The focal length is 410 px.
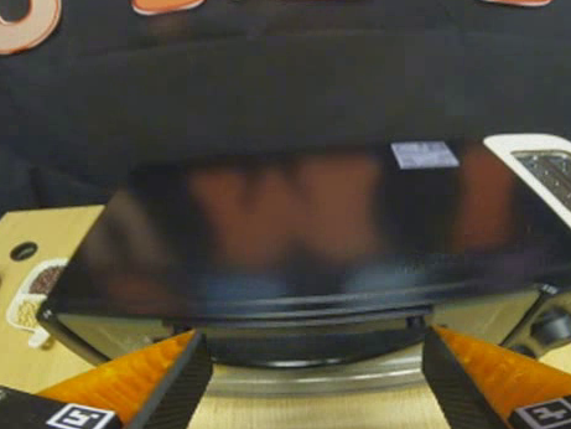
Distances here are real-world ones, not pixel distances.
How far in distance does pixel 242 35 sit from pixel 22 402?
22.88 inches

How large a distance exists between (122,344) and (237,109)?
0.478 m

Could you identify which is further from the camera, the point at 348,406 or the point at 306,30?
the point at 306,30

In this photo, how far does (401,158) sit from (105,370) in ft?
1.010

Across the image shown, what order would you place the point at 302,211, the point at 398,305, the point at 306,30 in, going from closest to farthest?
the point at 398,305, the point at 302,211, the point at 306,30

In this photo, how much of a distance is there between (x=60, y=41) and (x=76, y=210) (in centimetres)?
35.5

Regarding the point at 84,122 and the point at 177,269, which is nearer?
the point at 177,269

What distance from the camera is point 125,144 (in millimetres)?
678

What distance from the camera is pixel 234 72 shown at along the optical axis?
22.79 inches

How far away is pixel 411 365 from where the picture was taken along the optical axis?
29.6 centimetres

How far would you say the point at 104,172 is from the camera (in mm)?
720

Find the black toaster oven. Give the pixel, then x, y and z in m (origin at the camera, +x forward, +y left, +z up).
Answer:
[306, 234], at (0.264, -0.014, -0.015)

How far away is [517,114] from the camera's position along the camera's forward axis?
59.0 cm

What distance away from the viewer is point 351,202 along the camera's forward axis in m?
0.291

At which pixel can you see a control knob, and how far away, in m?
(554, 327), 0.218 m

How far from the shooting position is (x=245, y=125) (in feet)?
2.093

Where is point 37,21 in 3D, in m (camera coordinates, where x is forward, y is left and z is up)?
(0.518, 0.429, 0.364)

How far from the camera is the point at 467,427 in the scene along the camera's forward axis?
92 mm

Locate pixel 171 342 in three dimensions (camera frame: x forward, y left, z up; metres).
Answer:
(0.145, 0.044, -0.056)
